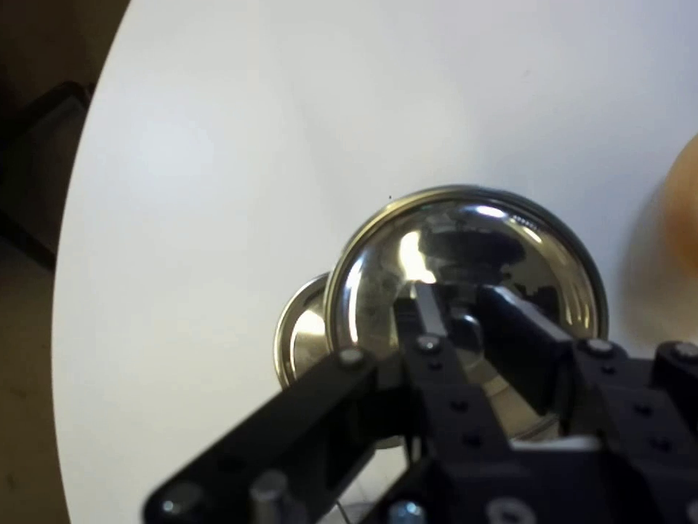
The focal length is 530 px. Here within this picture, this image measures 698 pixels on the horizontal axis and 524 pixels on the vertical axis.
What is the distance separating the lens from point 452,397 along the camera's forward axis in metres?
0.101

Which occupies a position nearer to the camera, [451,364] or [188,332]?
[451,364]

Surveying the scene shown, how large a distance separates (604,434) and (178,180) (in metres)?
0.276

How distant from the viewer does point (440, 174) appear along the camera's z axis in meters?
0.260

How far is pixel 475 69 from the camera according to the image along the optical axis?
248mm

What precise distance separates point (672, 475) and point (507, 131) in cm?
19.5

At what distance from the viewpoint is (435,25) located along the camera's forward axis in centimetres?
25.1

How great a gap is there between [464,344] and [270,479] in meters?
0.089

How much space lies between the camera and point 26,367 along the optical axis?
1.440 metres

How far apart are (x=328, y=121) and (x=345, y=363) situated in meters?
0.184

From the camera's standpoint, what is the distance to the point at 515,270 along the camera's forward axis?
17.6 cm

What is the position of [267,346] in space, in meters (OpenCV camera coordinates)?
(-0.047, 0.049, 0.310)

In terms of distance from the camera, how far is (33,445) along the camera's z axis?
1.479m

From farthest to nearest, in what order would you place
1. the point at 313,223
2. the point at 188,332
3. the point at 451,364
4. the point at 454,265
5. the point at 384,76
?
the point at 188,332
the point at 313,223
the point at 384,76
the point at 454,265
the point at 451,364

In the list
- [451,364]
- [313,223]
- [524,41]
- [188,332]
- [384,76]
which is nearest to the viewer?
[451,364]

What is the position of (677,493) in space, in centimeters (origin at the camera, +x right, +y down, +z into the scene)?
(4.7, 3.3, 7.5)

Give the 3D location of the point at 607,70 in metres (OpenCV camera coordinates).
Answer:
(0.113, -0.083, 0.229)

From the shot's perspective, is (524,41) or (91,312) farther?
(91,312)

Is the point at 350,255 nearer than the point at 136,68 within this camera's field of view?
Yes

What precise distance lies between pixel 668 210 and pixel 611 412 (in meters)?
0.139

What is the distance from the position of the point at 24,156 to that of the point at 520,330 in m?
1.483

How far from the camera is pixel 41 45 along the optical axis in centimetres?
127.2

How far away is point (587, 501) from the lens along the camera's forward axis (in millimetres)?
84
